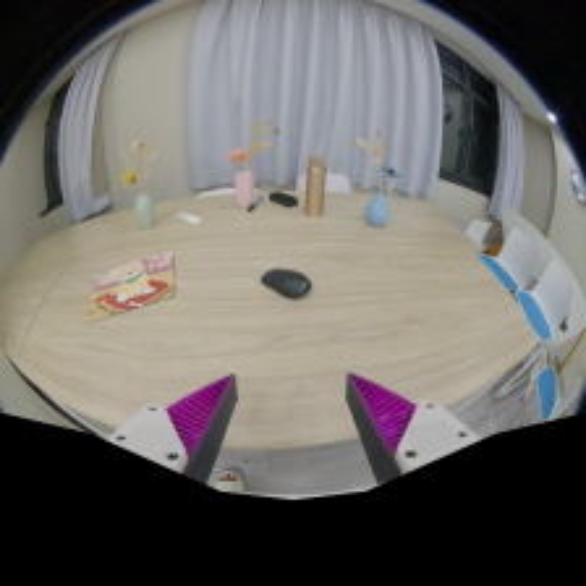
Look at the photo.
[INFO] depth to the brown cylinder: 0.709 m
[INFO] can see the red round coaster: no
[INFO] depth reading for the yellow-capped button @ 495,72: no yellow-capped button visible
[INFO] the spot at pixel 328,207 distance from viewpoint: 0.859 m
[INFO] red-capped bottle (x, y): not in this picture
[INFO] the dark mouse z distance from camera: 0.450 m
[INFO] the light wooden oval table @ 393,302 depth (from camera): 0.468 m
